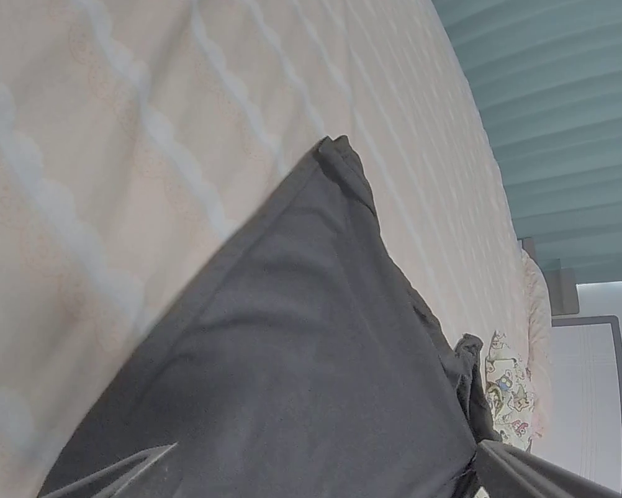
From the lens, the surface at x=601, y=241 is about 137.5 centimeters away.
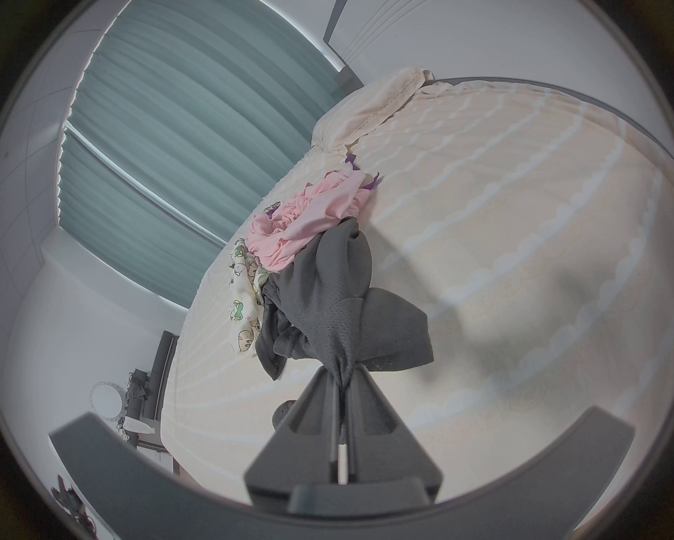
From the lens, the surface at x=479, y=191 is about 16.6 centimeters away.
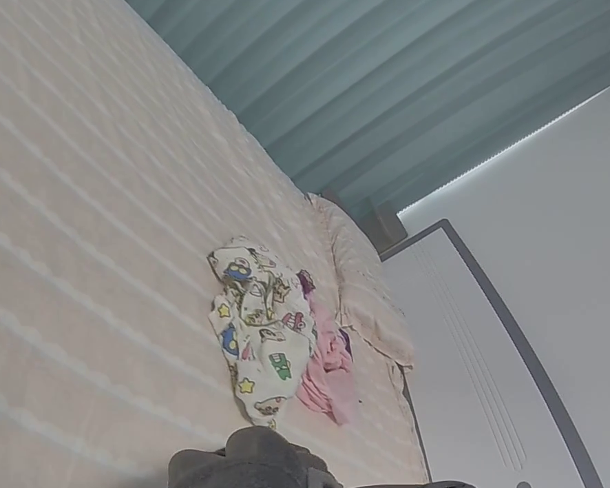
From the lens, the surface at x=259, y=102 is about 164.1 centimeters away.
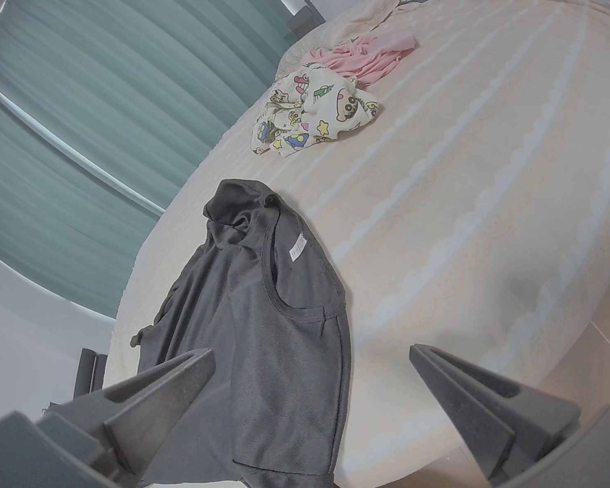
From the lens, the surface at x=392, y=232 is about 17.9 centimeters away.
